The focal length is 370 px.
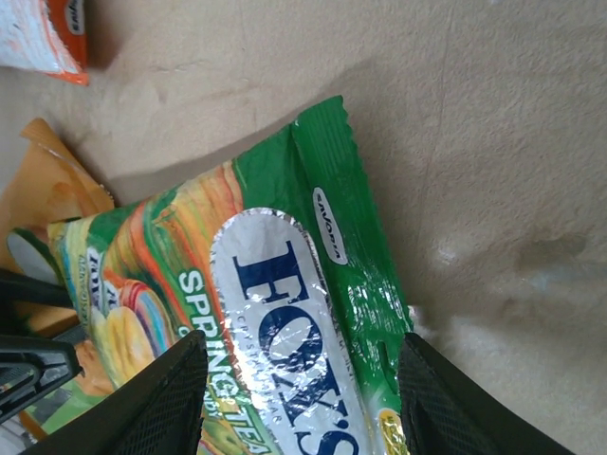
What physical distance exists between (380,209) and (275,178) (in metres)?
0.03

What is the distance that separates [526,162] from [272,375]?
3.61 inches

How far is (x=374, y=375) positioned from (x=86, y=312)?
125 millimetres

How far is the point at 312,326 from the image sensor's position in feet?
0.36

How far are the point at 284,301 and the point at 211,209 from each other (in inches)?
1.46

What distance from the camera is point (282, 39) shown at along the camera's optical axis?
0.357 feet

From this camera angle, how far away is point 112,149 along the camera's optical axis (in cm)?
17.8

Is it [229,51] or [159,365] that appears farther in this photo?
[229,51]

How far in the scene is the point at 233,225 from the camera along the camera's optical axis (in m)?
0.11

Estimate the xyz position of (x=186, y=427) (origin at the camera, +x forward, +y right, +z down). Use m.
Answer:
(0.082, -0.025, 0.045)

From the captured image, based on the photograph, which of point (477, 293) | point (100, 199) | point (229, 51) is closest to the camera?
point (477, 293)

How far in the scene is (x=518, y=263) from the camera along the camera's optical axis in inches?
3.56

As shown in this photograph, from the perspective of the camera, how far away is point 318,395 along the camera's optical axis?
0.12m

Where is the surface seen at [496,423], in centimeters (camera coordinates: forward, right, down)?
(5.8, 3.1, 3.1)

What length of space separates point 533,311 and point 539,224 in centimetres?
2.3

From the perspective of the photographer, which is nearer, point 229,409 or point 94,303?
point 229,409

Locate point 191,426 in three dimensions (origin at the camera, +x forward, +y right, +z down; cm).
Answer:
(8.5, -2.5, 4.6)

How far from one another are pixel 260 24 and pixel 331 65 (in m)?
0.03

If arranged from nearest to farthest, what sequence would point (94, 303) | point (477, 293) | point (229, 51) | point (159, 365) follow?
point (159, 365), point (477, 293), point (229, 51), point (94, 303)

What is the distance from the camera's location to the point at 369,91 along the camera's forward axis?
0.10 m

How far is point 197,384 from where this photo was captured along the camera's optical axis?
0.09m

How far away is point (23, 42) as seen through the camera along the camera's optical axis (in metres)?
0.16

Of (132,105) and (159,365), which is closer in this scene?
(159,365)
